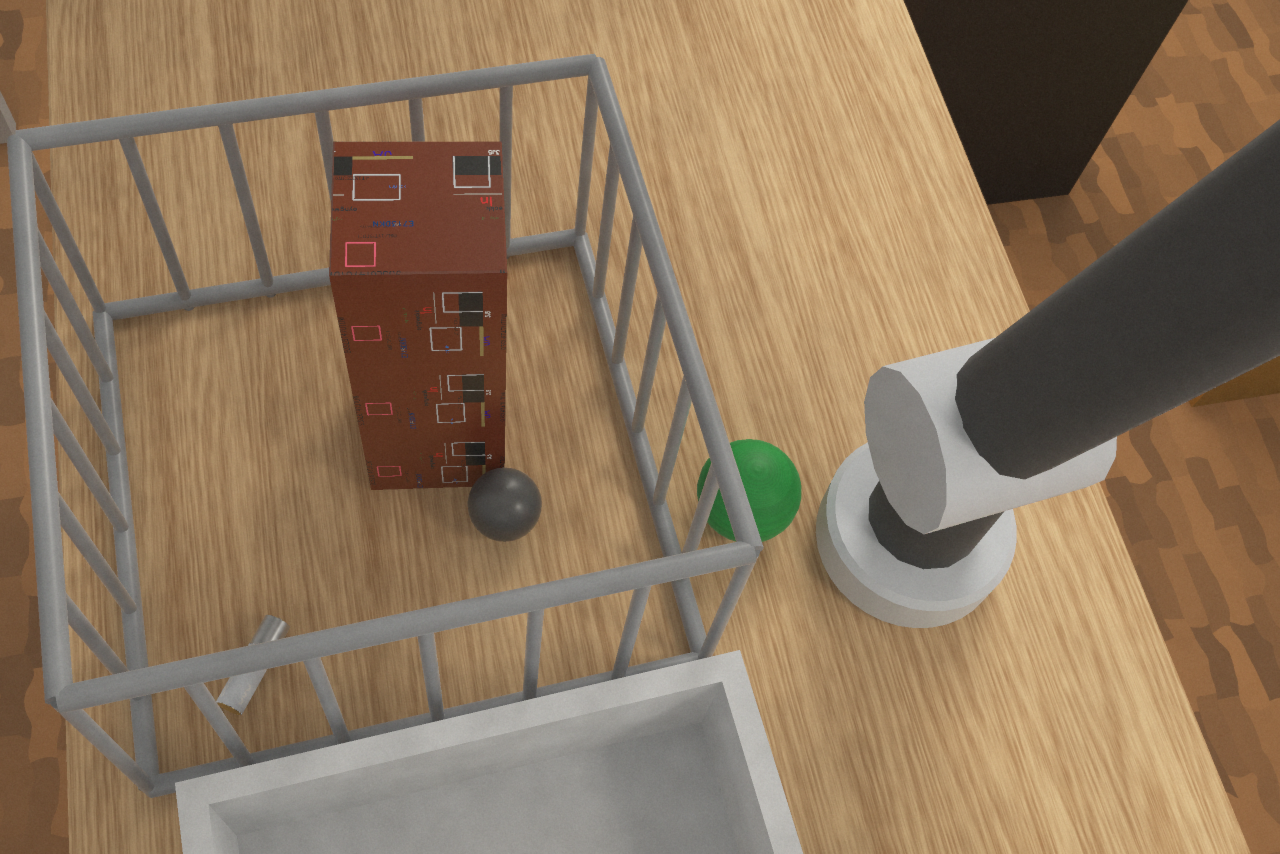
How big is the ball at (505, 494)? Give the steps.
Physical size ~ 3.8 cm
Endpoints: (505, 468), (505, 541)
Size in pixels = 541 - 468 = 73 px
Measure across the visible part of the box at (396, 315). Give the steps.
Physical size ~ 7.3 cm
Endpoints: (337, 316), (506, 314)
Size in pixels = sqrt((506 - 337)**2 + (316 - 314)**2) = 169 px
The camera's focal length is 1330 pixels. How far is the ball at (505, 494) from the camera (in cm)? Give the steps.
Depth = focal length * physical size / size in pixels = 1330 * 3.8 / 73 = 69.2 cm
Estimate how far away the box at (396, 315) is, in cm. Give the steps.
Depth = focal length * physical size / size in pixels = 1330 * 7.3 / 169 = 57.4 cm
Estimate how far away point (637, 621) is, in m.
0.601
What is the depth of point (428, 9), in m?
0.900
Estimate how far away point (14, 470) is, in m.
1.655
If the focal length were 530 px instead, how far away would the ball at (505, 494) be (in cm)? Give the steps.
Depth = focal length * physical size / size in pixels = 530 * 3.8 / 73 = 27.6 cm
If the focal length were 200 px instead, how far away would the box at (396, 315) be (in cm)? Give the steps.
Depth = focal length * physical size / size in pixels = 200 * 7.3 / 169 = 8.6 cm
